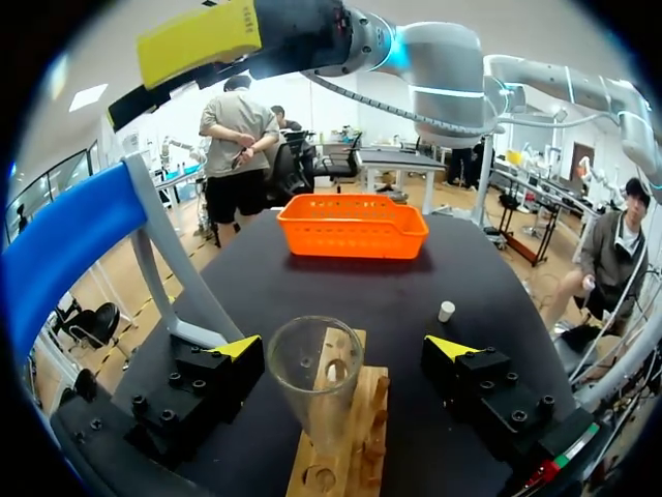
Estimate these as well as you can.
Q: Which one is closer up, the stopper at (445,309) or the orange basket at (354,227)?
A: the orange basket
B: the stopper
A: B: the stopper
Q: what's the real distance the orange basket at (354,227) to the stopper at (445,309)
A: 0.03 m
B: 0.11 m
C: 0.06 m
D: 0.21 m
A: D: 0.21 m
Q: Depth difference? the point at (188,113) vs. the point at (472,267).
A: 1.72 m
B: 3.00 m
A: B: 3.00 m
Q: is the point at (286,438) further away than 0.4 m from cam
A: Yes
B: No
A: B: No
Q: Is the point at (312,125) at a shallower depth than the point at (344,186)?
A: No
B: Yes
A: A: No
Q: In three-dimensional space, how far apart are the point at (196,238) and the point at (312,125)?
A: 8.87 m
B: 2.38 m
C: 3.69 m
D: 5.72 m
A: C: 3.69 m
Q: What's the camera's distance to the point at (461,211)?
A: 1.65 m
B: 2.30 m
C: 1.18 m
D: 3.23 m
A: B: 2.30 m
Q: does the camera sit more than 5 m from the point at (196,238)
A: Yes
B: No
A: B: No
